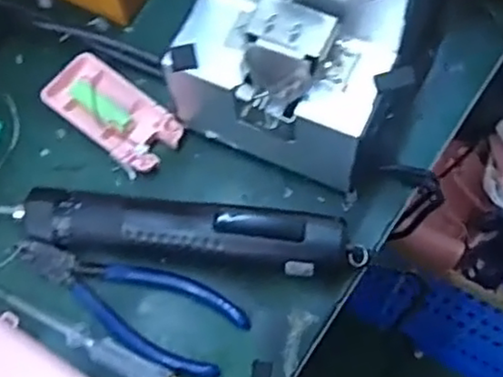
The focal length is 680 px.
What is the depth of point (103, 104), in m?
0.456
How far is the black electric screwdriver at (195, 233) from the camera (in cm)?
41.9
